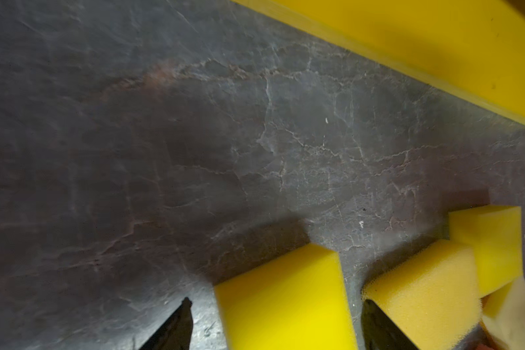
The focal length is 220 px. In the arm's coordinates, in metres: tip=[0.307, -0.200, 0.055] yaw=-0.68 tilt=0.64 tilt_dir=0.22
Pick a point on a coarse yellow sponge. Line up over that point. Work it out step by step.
Coarse yellow sponge: pixel (487, 227)
Where the gripper would land: (257, 295)
Offset right in the image ≈ 0.226 m
Offset up in the image ≈ 0.017 m
Image right, in the arm's axes = (cos(yaw), sin(yaw)) = (cos(-0.68), sin(-0.68)) = (0.778, -0.629)
Image up, in the arm's axes = (-sin(yaw), cos(yaw)) = (0.629, 0.778)
Move = offset right × image right + offset up × image up = 0.226 × (0.778, -0.629) + 0.017 × (0.629, 0.778) = (0.187, -0.129) m
Target = tip + move = (0.307, -0.200) + (0.187, -0.129) = (0.494, -0.329) m
Distance to move = √(0.187² + (-0.129)²) = 0.227 m
Lined up already (within 0.02 m)? 0.227 ≥ 0.02, so no
